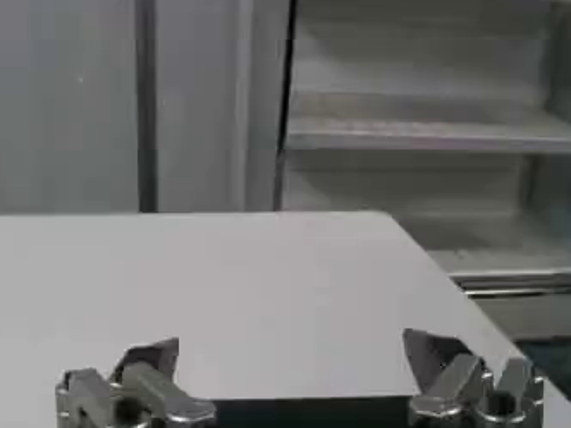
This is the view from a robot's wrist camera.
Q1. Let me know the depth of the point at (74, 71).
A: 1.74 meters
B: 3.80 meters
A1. A

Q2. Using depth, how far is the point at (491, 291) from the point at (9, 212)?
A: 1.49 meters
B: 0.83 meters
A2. A

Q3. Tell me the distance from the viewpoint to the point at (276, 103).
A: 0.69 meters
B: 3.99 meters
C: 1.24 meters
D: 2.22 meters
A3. C

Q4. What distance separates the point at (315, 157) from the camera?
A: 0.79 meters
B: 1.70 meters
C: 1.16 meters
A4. B

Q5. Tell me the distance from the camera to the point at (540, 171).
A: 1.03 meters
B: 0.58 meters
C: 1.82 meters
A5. C

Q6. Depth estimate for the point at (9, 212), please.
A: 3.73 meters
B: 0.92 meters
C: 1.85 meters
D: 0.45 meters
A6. C

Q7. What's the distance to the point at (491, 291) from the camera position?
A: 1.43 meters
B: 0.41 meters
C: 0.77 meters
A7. A

